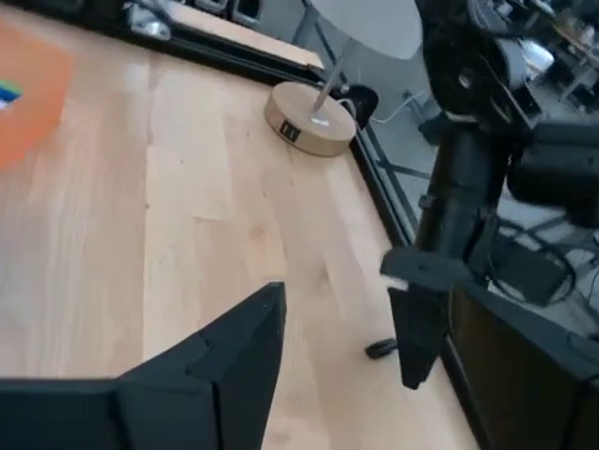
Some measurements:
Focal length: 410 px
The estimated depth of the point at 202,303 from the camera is 36 cm.
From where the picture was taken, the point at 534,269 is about 28 cm away.
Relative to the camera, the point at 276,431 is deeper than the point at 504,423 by 23 cm.
